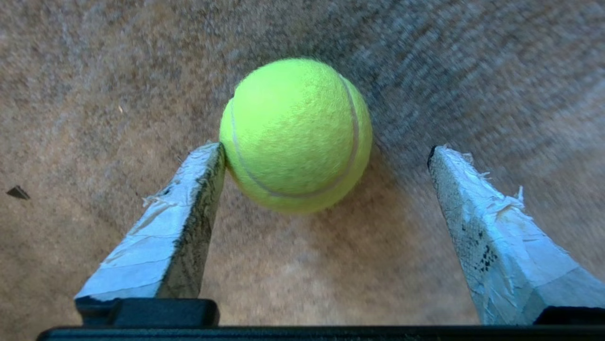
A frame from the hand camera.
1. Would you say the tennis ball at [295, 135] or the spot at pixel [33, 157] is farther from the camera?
spot at pixel [33, 157]
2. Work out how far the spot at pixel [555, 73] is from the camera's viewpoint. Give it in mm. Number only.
136
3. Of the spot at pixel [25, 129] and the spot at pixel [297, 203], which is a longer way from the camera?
spot at pixel [25, 129]
